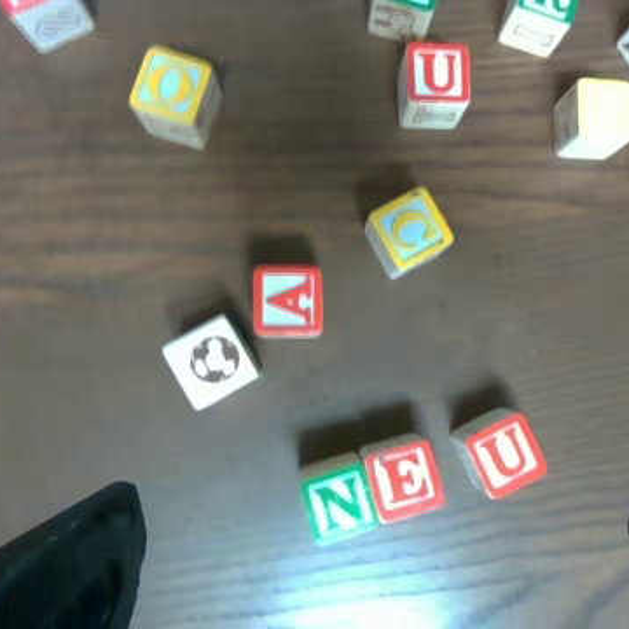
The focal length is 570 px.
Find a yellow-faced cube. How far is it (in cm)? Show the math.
Position in the image: (407, 233)
Edges: (375, 249), (441, 214)
Size in pixels = √((441 - 375)² + (249 - 214)²) = 75 px
Real size ≈ 3.4 cm
Distance from the camera = focal length × real size / size in pixels = 570 × 3.4 / 75 = 25.8 cm
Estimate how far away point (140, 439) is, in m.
0.265
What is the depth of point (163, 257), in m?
0.274
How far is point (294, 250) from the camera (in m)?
0.282
